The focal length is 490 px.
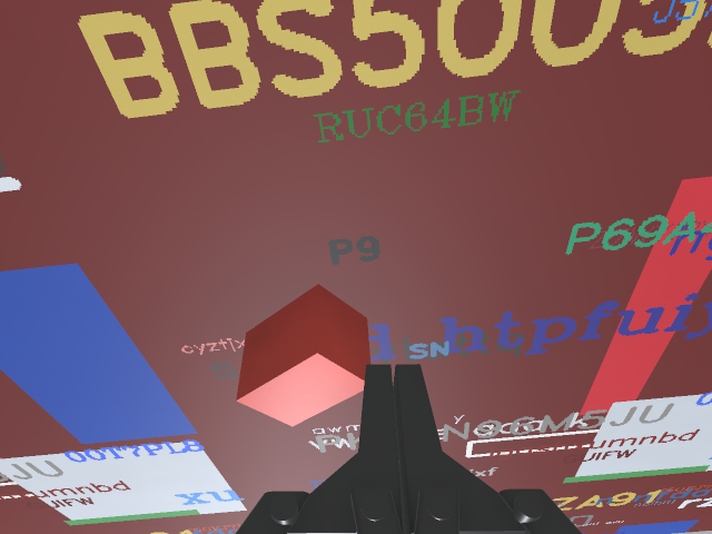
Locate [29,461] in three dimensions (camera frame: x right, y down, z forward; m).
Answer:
(-0.158, 0.094, 0.236)

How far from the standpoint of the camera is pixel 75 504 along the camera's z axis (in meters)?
0.275

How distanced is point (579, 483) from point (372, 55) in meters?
0.281

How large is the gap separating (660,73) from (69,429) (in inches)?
9.96

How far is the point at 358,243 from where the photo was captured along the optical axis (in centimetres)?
14.6

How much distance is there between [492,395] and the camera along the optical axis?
21.2 cm

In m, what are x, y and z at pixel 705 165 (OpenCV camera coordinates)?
(0.095, -0.028, 0.132)

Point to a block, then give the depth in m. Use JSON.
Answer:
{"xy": [305, 358], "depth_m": 0.141}

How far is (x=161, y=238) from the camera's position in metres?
0.142

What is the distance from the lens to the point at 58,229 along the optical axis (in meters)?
0.138

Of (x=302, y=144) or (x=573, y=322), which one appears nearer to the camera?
(x=302, y=144)

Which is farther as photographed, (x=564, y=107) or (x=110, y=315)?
(x=110, y=315)

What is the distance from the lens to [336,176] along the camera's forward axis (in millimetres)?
129

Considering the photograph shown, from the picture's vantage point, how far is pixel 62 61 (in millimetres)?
106

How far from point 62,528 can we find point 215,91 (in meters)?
0.315

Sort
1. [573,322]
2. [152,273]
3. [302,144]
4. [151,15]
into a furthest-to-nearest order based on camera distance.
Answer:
[573,322] → [152,273] → [302,144] → [151,15]

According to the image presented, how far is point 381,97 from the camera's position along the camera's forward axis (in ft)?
0.376
